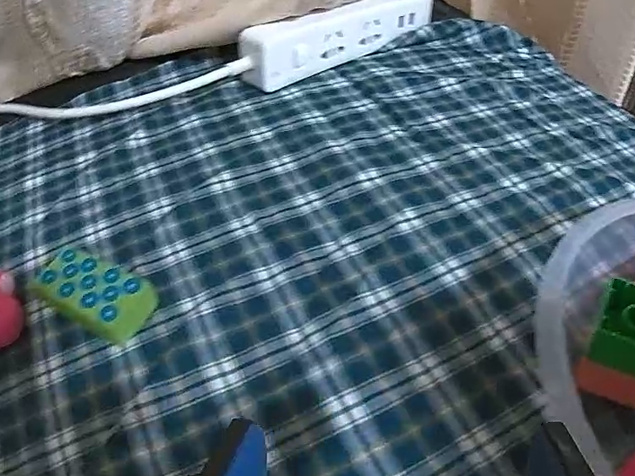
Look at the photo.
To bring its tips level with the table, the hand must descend 6 cm.
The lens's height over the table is 18 cm.
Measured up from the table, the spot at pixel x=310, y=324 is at 0 cm.
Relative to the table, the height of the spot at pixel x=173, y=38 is 3 cm.
